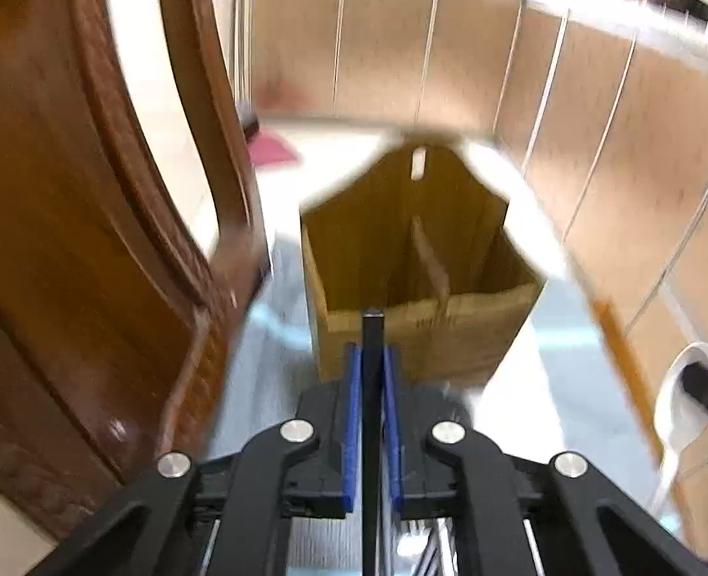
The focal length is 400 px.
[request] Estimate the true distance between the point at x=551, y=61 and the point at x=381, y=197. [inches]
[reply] 51.5 inches.
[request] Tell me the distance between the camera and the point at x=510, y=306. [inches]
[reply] 9.2 inches.
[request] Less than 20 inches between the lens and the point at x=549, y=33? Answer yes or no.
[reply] No.
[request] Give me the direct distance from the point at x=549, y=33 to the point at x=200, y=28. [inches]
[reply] 54.8 inches.
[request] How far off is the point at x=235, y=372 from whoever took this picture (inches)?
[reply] 12.9 inches.
